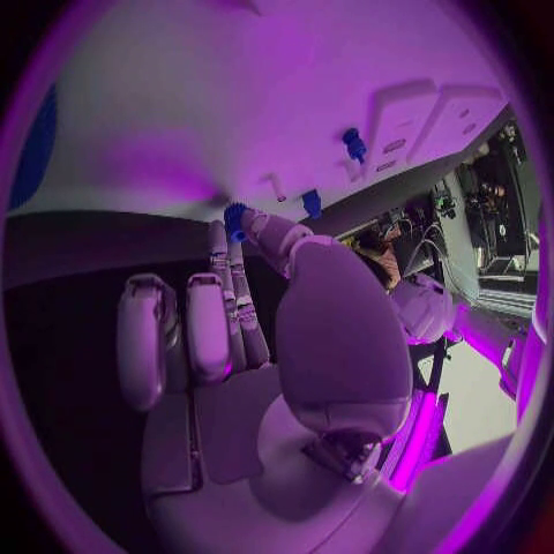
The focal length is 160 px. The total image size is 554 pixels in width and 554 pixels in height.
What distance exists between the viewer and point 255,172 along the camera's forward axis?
109 mm

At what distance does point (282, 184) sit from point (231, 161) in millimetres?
60

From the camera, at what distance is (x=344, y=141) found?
0.096 m

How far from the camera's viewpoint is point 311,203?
0.168 m

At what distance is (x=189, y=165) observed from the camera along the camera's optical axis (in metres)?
0.078

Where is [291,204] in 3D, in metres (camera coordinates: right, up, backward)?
(0.024, 0.074, -0.190)

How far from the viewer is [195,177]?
0.292 ft

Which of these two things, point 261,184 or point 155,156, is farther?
point 261,184

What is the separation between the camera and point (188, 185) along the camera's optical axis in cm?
9.3

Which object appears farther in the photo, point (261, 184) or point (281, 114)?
point (261, 184)

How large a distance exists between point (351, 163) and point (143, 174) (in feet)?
0.572

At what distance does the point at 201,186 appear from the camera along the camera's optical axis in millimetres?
100

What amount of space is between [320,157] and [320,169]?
18 mm

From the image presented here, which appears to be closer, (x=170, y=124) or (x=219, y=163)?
(x=170, y=124)

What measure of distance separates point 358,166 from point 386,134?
0.172ft

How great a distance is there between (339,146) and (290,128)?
0.053m

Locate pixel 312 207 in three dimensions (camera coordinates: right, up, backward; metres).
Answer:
(0.045, 0.064, -0.169)

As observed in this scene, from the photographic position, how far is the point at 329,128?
84mm

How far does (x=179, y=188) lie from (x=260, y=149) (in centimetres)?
6.0

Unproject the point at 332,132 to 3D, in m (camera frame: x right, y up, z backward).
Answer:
(0.043, 0.082, -0.087)

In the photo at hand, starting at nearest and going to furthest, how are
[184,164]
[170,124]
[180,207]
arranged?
[170,124]
[184,164]
[180,207]

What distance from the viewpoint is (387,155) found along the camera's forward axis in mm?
112

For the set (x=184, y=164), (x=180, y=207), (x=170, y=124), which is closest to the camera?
(x=170, y=124)
